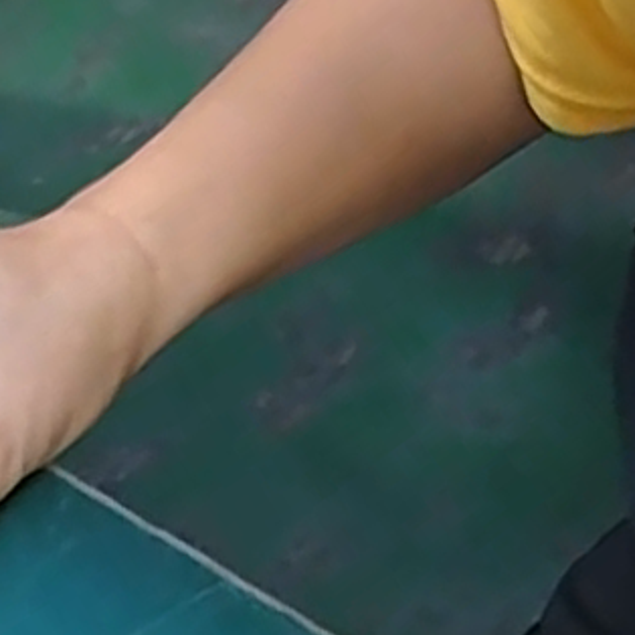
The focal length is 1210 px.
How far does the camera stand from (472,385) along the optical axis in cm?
115.2

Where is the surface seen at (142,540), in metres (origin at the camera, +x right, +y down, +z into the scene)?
(-0.042, 0.053, 0.290)

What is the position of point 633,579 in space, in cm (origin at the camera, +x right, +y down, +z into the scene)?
(10.7, 8.9, 42.1)

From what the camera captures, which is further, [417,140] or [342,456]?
[342,456]

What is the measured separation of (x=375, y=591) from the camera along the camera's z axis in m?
1.060

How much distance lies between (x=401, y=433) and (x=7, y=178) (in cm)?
51.1

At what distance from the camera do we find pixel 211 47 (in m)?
1.397

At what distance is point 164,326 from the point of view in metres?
0.310

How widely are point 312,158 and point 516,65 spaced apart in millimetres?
64

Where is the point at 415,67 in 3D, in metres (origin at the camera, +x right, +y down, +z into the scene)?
(0.027, -0.069, 0.333)

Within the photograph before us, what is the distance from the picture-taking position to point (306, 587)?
105.4 centimetres

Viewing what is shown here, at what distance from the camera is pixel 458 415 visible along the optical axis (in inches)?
44.84

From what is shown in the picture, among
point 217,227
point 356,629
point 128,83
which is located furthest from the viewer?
point 128,83

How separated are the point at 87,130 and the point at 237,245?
1054 millimetres

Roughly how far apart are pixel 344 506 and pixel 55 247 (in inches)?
32.25

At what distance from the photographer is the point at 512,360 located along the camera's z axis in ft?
3.820

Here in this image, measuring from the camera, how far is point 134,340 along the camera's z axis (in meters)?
0.301

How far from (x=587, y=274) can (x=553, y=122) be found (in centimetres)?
86.7

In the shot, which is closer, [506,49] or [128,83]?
[506,49]

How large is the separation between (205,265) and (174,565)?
77mm

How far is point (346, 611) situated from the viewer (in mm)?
1047

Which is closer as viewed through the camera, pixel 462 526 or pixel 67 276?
pixel 67 276

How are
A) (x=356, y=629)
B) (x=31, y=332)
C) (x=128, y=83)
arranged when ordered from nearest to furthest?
(x=31, y=332), (x=356, y=629), (x=128, y=83)
